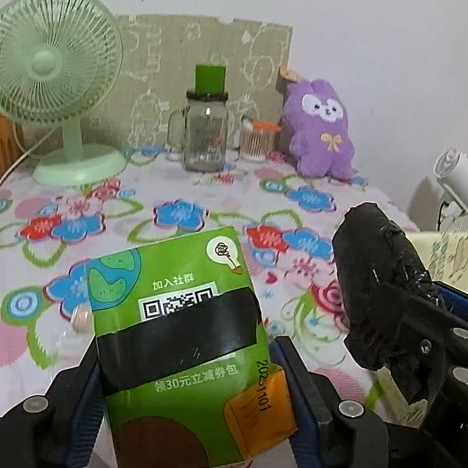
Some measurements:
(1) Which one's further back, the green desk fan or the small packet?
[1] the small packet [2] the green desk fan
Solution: 2
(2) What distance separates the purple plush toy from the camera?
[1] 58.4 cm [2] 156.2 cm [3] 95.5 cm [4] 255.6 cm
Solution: 1
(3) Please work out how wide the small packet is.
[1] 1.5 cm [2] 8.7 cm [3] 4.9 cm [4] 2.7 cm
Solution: 3
